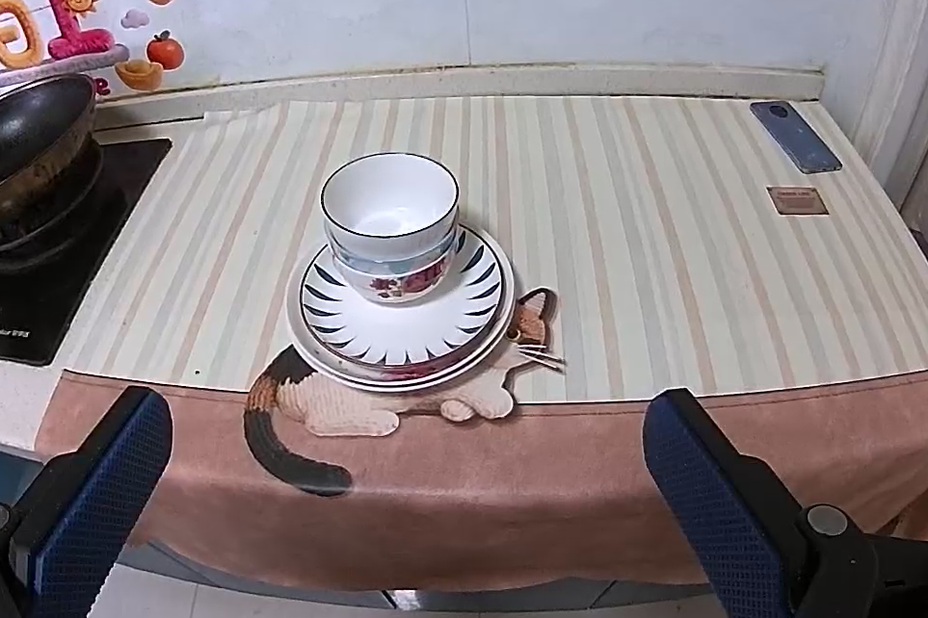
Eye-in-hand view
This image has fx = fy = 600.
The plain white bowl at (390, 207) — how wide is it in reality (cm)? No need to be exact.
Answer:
11 centimetres.
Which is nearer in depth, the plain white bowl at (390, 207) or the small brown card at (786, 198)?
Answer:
The plain white bowl.
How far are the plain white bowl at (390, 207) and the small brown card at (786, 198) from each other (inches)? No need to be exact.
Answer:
19 inches.
